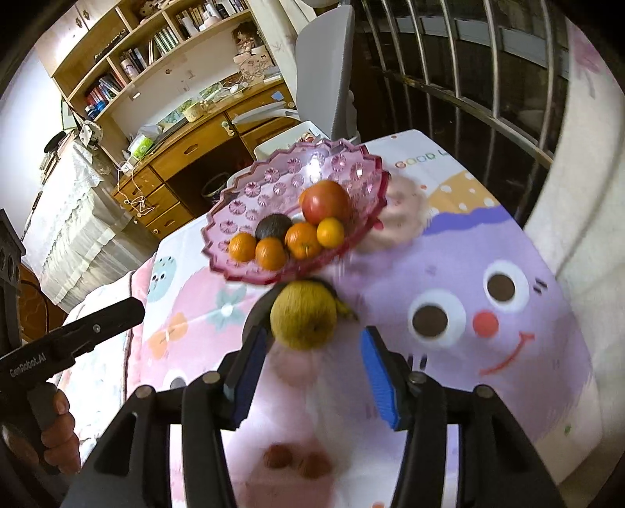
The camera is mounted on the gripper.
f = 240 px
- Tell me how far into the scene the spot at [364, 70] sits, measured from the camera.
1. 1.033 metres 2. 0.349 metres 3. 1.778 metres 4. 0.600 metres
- 4. 0.600 metres
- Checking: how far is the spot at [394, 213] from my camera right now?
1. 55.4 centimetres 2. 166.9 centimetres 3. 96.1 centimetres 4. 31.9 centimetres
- 4. 31.9 centimetres
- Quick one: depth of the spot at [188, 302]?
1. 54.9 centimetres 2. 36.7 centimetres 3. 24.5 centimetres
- 2. 36.7 centimetres
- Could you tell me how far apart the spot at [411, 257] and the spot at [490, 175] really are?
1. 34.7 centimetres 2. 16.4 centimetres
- 1. 34.7 centimetres
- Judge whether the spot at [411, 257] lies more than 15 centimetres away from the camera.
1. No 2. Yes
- 2. Yes
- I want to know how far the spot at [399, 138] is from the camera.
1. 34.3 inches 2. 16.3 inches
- 2. 16.3 inches
